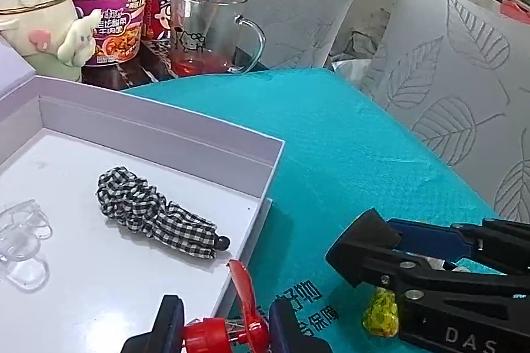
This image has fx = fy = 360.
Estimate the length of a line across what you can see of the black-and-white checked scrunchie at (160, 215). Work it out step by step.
Actual size ≈ 9.2 cm
Edge pixels: (98, 181), (216, 255)
Apparent size = √((216 − 98)² + (255 − 181)²) = 139 px
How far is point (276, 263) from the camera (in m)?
0.236
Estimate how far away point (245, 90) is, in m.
0.362
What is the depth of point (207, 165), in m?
0.269
